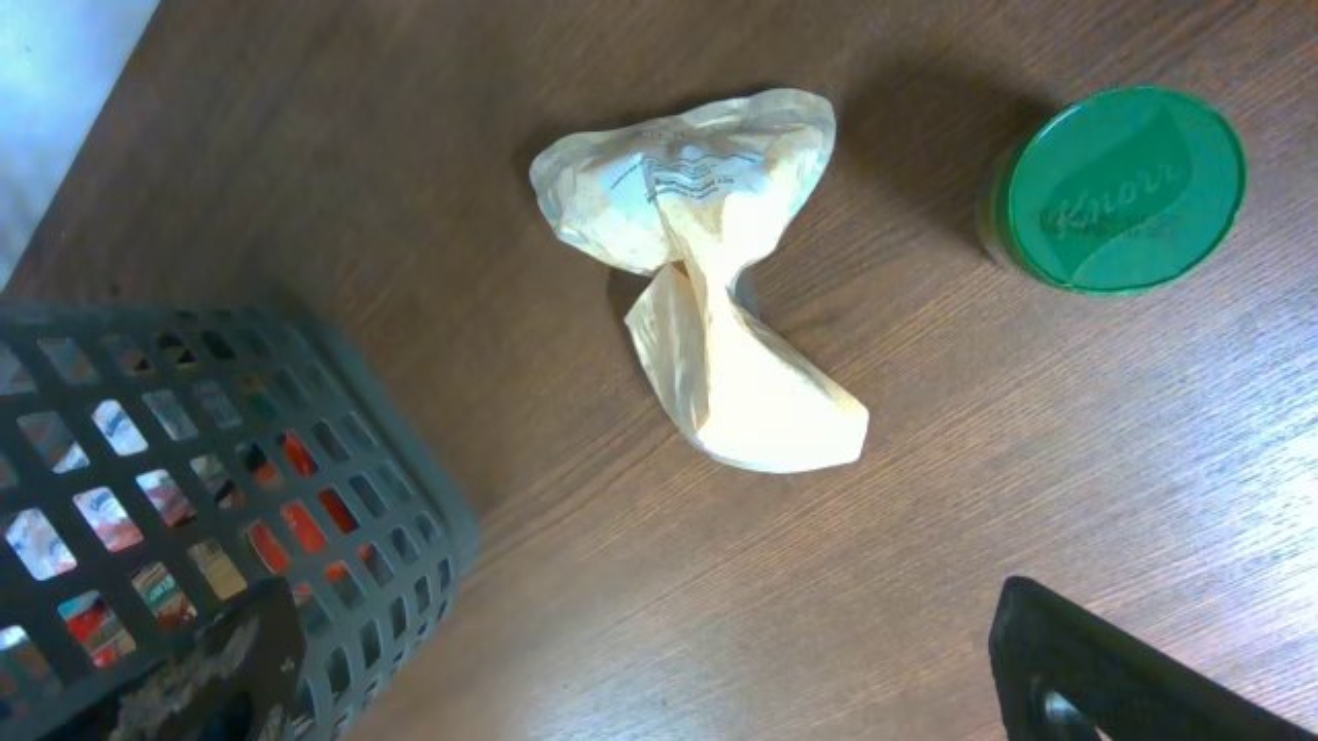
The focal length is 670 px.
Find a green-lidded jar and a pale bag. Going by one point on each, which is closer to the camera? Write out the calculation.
Green-lidded jar: pixel (1108, 206), depth ≈ 21.6 cm
Pale bag: pixel (674, 194), depth ≈ 27.0 cm
Comparison: 21.6 < 27.0
Closer: green-lidded jar
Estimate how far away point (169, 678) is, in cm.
6.8
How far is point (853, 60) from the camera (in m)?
0.31
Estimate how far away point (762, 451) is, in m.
0.31
